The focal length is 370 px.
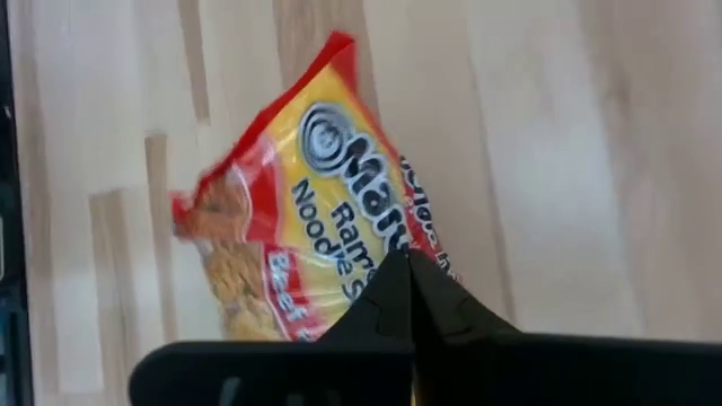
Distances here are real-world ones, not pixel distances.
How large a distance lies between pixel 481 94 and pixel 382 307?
11.4 cm

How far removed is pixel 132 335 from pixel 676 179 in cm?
26.2

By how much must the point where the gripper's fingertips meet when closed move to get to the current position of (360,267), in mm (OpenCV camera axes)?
(-12, 2, 6)

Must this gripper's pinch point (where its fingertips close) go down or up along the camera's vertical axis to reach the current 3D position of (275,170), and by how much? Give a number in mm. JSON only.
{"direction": "up", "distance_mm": 30}

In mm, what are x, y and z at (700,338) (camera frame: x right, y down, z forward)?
(119, 48, 129)

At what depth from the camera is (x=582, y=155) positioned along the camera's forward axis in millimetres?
141

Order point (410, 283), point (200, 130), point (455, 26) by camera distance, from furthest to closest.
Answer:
point (200, 130)
point (455, 26)
point (410, 283)

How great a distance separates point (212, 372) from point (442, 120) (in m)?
0.140

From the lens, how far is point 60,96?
217 mm

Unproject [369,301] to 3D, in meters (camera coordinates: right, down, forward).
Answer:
(0.001, 0.019, 0.072)

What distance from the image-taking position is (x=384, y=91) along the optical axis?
16.3 centimetres

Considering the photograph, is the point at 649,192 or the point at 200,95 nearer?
the point at 649,192

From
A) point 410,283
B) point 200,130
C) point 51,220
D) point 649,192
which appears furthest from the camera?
point 51,220

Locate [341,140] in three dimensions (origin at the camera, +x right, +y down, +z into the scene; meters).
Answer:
(-0.008, -0.020, 0.117)

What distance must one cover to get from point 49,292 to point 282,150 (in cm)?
19.7

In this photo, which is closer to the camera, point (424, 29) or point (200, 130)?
point (424, 29)

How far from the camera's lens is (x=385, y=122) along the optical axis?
0.533 feet

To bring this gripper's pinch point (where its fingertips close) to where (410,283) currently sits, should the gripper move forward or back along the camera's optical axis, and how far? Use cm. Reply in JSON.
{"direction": "back", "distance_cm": 2.5}

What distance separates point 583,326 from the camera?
0.455 feet

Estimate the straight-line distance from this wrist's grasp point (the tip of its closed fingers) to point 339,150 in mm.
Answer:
41

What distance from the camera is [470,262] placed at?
151mm

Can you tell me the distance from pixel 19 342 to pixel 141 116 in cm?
15.7

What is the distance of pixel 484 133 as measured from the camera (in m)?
0.151

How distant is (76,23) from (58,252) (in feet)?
0.449

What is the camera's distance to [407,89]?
16.1 cm

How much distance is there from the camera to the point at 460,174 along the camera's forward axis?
6.03 inches

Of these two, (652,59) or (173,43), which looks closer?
(652,59)
